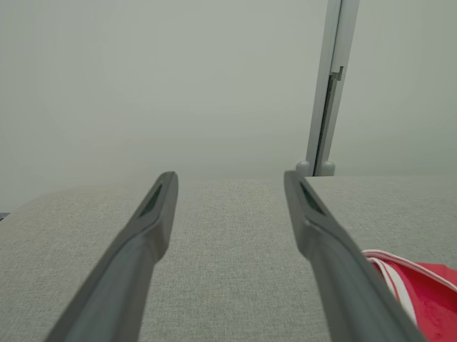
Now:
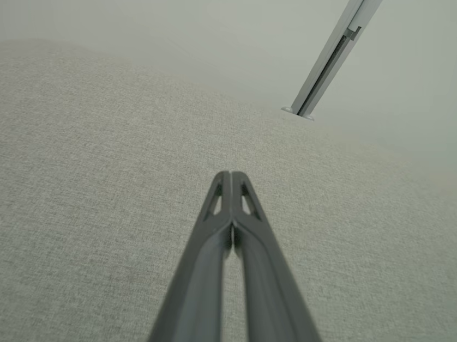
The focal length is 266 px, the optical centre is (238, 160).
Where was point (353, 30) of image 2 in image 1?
[336, 72]
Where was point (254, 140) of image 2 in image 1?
[276, 236]
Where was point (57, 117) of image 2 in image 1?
[68, 292]
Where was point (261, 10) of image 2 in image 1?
[243, 86]
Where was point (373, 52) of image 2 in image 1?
[365, 82]
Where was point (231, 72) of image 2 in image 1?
[236, 148]
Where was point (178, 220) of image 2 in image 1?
out of view
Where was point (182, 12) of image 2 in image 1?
[174, 114]
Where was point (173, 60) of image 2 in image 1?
[179, 157]
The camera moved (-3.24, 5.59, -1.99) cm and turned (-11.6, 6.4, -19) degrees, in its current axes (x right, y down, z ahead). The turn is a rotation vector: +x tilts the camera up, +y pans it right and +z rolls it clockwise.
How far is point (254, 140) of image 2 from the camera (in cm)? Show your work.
Match in image 1: (276, 236)
Lens distortion: small
Without the rotation = (276, 236) rotated by (11.6, -6.4, 19) degrees = (229, 184)
Parallax in y = 184 − 140 = 44 px
Pixels from centre = 184 − 160 = 24 px
Depth = (focal length × move down − pixels from centre × move ahead) / parallax = (266 × 5.59 − 24 × (-1.99)) / 44 = (1486.94 − (-47.76)) / 44 = 1534.7 / 44 = 34.9 cm
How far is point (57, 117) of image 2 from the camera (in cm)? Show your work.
Match in image 1: (68, 292)
Lens distortion: too large to triangulate
Estimated depth ≈ 25.5 cm
